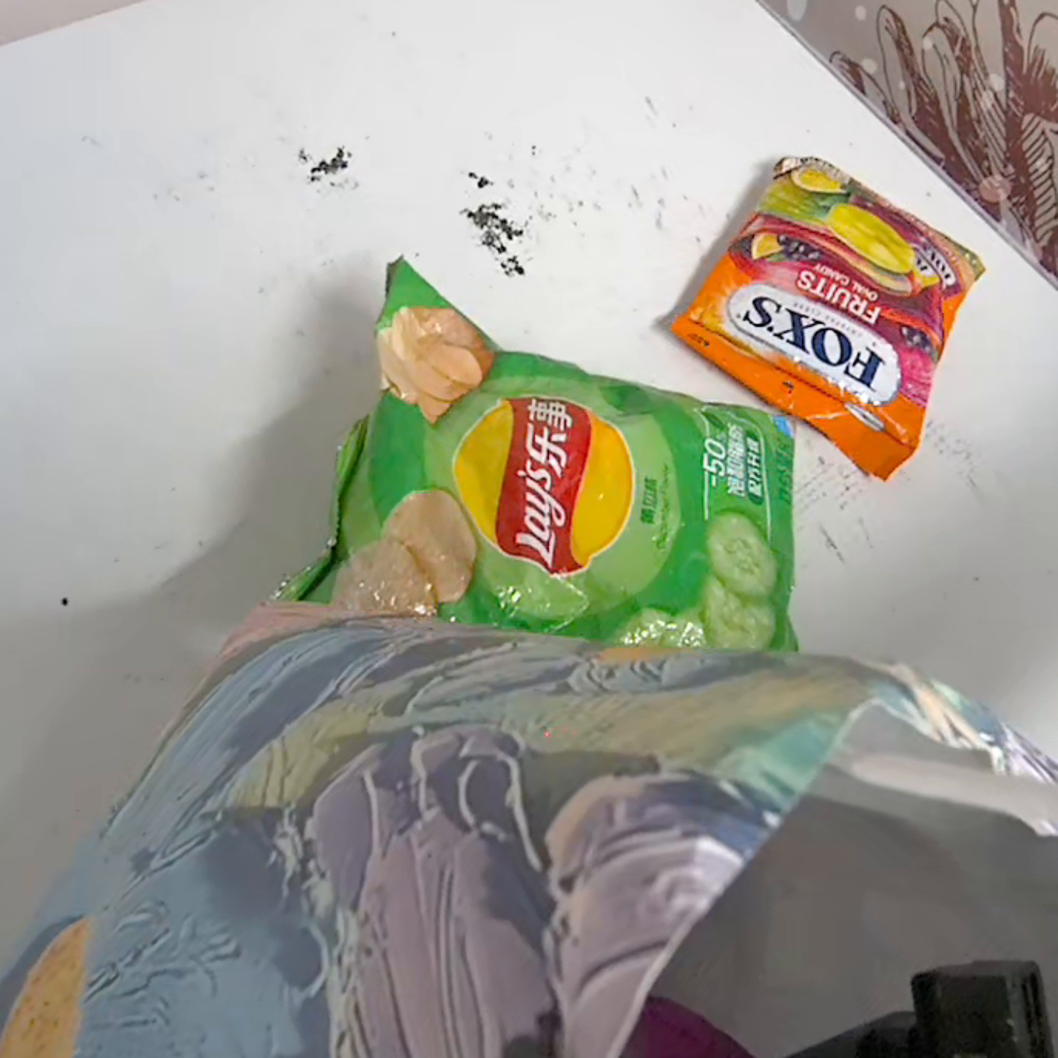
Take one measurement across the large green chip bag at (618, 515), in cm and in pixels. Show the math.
True span ~ 18.9 cm
Endpoints: (354, 432), (792, 571)
Span in the image = sqrt((792 - 354)**2 + (571 - 432)**2) = 460 px
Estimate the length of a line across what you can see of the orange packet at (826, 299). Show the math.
True span ~ 12.3 cm
Endpoints: (736, 238), (934, 372)
Span in the image = sqrt((934 - 736)**2 + (372 - 238)**2) = 239 px
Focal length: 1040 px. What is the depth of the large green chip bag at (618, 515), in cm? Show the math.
Distance = focal length * true span / span in the image = 1040 * 18.9 / 460 = 42.7 cm
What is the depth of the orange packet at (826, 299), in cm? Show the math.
Distance = focal length * true span / span in the image = 1040 * 12.3 / 239 = 53.5 cm
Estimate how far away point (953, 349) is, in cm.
59.1
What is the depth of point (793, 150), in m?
0.638
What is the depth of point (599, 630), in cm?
39.4
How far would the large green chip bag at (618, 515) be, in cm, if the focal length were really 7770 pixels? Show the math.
Distance = focal length * true span / span in the image = 7770 * 18.9 / 460 = 319.2 cm
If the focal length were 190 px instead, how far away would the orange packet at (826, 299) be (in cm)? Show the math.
Distance = focal length * true span / span in the image = 190 * 12.3 / 239 = 9.8 cm
